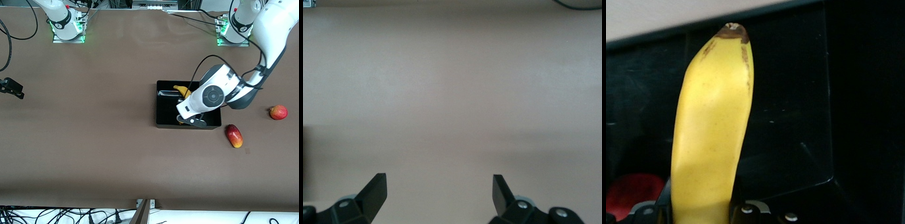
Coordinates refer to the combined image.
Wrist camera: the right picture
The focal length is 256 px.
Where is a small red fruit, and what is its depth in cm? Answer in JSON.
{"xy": [633, 193], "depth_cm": 23.9}
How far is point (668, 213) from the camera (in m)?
0.126
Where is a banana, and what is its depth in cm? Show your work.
Pixel: (709, 131)
Opposite edges: (673, 130), (742, 142)
Size in the image = sqrt((742 - 673)^2 + (142 - 130)^2) = 70 px
Real size ≈ 3.2 cm
Distance from the camera = focal length * real size / size in the image = 256 * 3.2 / 70 = 11.7 cm
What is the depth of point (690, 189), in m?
0.122
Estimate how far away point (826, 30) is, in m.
0.248
